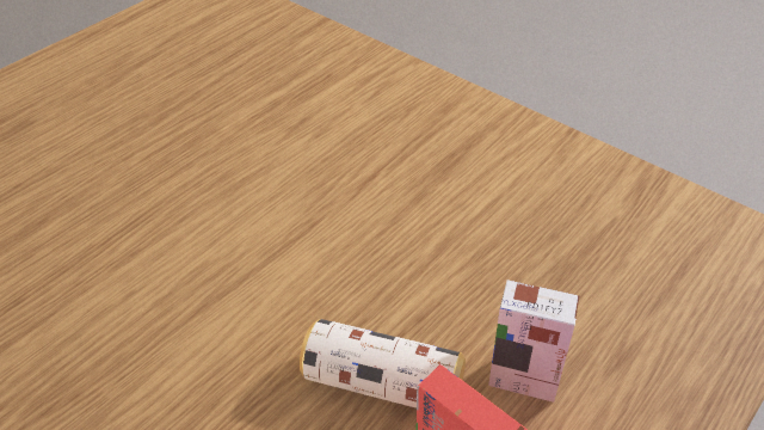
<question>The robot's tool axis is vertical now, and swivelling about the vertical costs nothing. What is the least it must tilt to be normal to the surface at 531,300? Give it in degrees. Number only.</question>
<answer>0</answer>
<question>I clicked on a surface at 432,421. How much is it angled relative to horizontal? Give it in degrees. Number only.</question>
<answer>90</answer>
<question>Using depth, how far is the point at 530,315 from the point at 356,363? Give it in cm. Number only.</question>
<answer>14.9</answer>
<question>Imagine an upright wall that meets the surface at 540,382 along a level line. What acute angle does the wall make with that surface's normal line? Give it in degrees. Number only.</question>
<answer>90</answer>
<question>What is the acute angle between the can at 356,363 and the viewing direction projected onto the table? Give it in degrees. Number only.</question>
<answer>71</answer>
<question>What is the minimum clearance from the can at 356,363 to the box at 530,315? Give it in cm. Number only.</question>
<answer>2.2</answer>
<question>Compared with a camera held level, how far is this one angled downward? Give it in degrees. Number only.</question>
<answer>45</answer>
